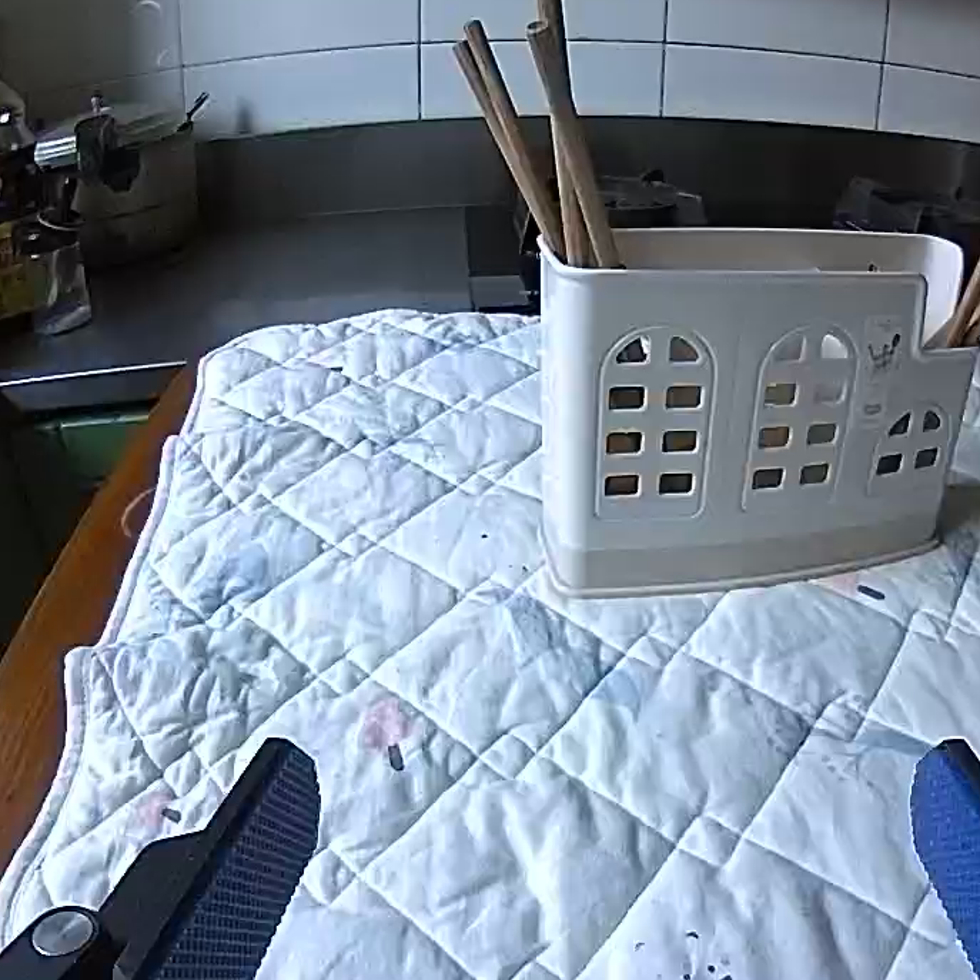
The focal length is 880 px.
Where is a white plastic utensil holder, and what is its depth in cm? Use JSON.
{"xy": [751, 414], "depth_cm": 34.4}
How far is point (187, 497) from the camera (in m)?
0.435
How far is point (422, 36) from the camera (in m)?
1.008
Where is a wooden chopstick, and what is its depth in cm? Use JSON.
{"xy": [474, 53], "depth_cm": 29.2}
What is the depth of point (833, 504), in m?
0.380
